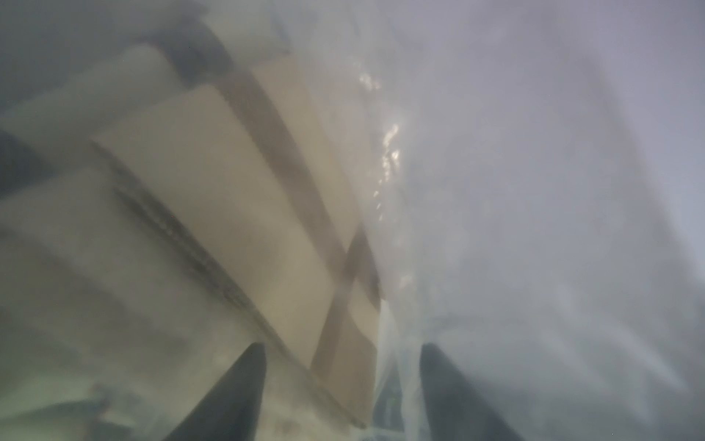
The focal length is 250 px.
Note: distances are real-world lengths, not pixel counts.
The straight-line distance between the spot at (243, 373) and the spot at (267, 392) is 94 mm.
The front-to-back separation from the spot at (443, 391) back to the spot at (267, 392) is 71 mm.
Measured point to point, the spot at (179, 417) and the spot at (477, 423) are 134 mm apart.
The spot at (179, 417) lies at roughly 118 mm from the camera.
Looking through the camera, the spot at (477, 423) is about 61 mm away.
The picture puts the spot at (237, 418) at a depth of 70 mm.
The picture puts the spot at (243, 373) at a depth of 76 mm.
